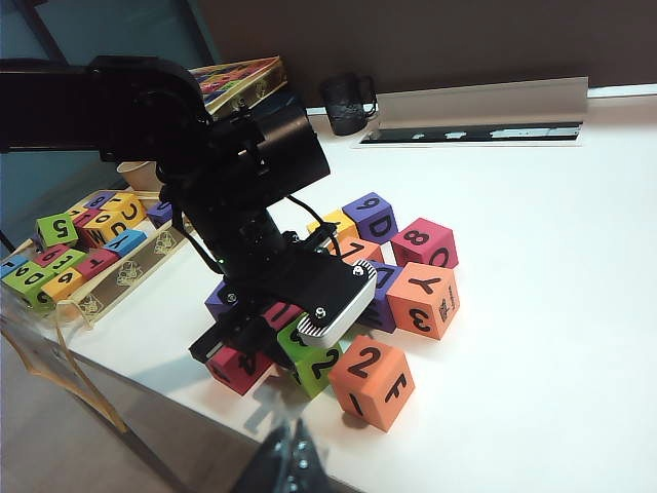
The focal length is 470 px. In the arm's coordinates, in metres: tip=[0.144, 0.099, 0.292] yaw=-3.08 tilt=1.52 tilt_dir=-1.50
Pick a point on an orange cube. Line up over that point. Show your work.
Orange cube: pixel (423, 297)
Where the gripper would land: below the picture
Error right in the picture ≈ 0.024 m
Error up in the picture ≈ 0.281 m
Picture right, in the arm's axes = (cos(yaw), sin(yaw)) = (cos(-3.08), sin(-3.08)) = (-0.998, -0.062)
Picture up, in the arm's axes = (-sin(yaw), cos(yaw)) = (0.062, -0.998)
Move = error right · picture right + error up · picture up = 0.024 · (-0.998, -0.062) + 0.281 · (0.062, -0.998) = (-0.007, -0.282) m
New position = tip + move = (0.144, 0.099) + (-0.007, -0.282) = (0.137, -0.183) m
Distance to move = √((-0.007)² + (-0.282)²) = 0.282 m
Already lined up (within 0.02 m)? 0.282 ≥ 0.02, so no
